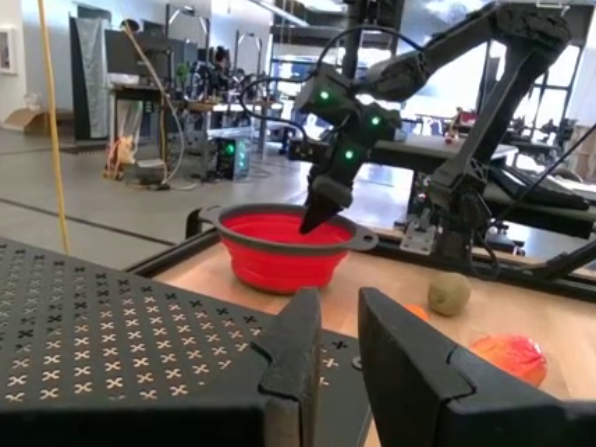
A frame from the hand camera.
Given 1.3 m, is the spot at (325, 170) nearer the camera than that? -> yes
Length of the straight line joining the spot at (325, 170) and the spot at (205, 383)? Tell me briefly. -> The spot at (325, 170) and the spot at (205, 383) are 501 mm apart.
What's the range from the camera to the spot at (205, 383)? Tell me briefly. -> The depth of the spot at (205, 383) is 178 mm.
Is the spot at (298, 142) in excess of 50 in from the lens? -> no
